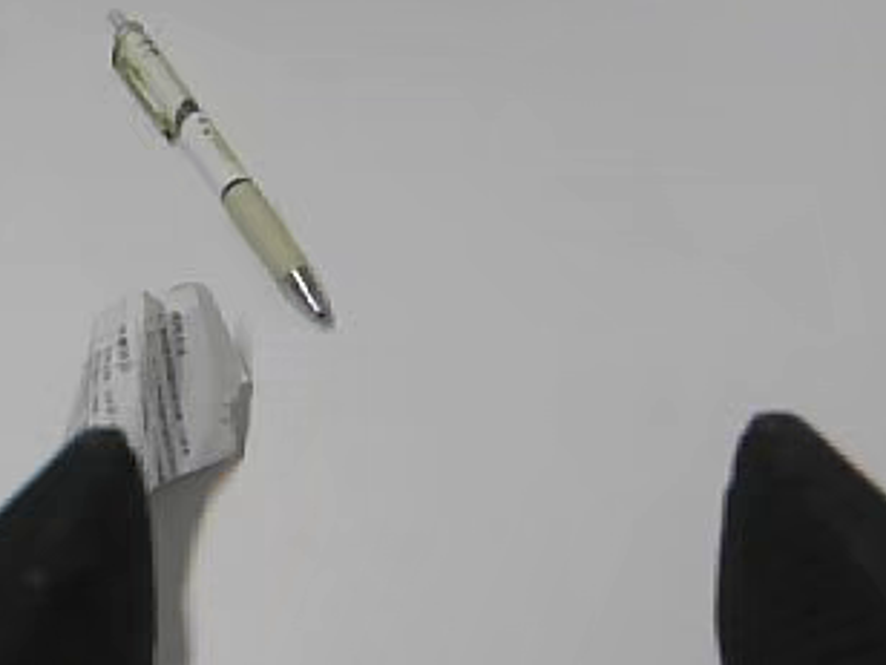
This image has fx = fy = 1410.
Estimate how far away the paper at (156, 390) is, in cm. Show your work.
Actual size ≈ 4.9 cm
Endpoints: (121, 302), (189, 473)
Size in pixels = √((189 − 121)² + (473 − 302)²) = 184 px
Depth = focal length × actual size ÷ size in pixels = 1410 × 4.9 ÷ 184 = 37.5 cm
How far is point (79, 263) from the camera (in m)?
0.419
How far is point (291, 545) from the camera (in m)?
0.363
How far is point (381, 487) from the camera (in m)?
0.372
